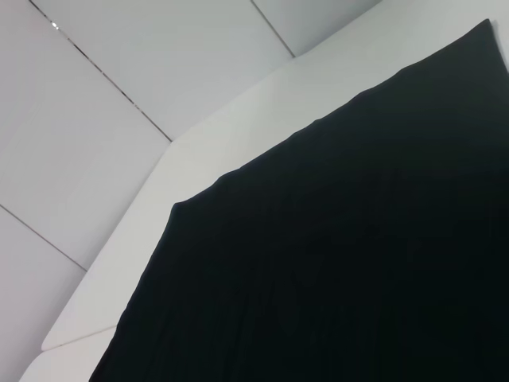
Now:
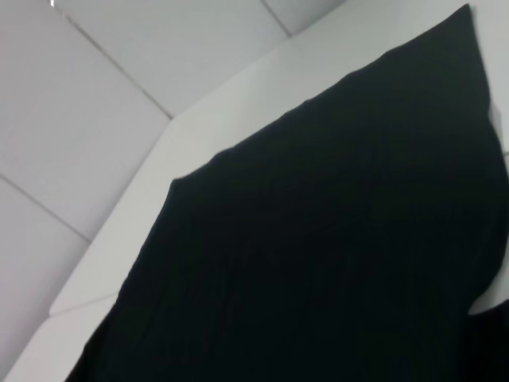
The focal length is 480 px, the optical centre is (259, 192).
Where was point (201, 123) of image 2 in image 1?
[203, 146]
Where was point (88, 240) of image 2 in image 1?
[84, 269]
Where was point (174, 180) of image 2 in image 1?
[176, 204]
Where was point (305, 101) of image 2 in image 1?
[315, 121]
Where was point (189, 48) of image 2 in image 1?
[190, 70]
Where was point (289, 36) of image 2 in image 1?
[293, 56]
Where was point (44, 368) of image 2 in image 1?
out of view
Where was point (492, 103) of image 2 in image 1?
out of view
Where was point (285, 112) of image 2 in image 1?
[293, 133]
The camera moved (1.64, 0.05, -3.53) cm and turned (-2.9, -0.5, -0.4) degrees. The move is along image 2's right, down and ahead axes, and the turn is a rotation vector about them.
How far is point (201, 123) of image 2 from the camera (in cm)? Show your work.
In image 1: (203, 146)
Lens distortion: small
Without the rotation = (203, 146) rotated by (2.9, 0.5, 0.4) degrees = (207, 121)
Disparity in x = 207 - 201 = 6 px, too small to triangulate
Depth: about 101.0 cm
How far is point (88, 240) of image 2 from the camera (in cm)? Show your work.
In image 1: (84, 269)
Lens distortion: small
Without the rotation = (84, 269) rotated by (2.9, 0.5, 0.4) degrees = (89, 243)
Disparity in y = 243 - 240 = 3 px, too small to triangulate
Depth: about 100.1 cm
